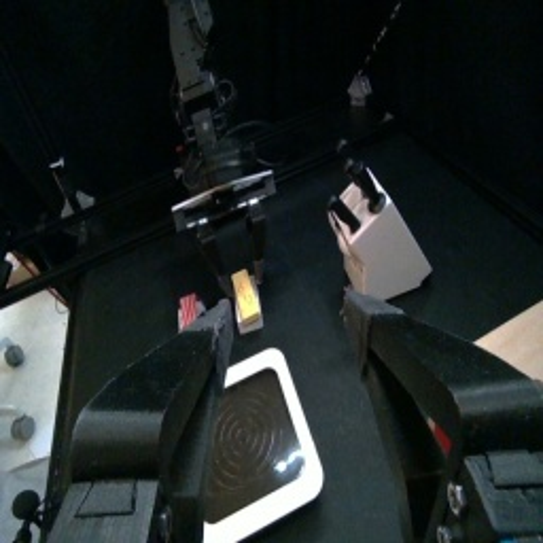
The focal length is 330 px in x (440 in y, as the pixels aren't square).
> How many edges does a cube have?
Twelve edges
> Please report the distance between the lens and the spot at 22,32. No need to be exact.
72 cm
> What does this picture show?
A robot's wrist camera looks between two black gripper fingers at a dark tabletop with a few objects on it and another robot arm across from it.
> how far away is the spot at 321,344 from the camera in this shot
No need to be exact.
48 cm
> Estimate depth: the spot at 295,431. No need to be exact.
39 cm
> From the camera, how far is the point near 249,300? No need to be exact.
51 cm
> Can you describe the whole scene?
Two black gripper fingers reach in from the bottom of the view over a dark work surface. On the surface are a white-framed black panel with a ring pattern, a small yellow block-like item, a small red and white item, and a pale block holding black-handled tools. Another robot arm stands at the far side in front of dark curtains, and a bit of pale floor shows at the left.
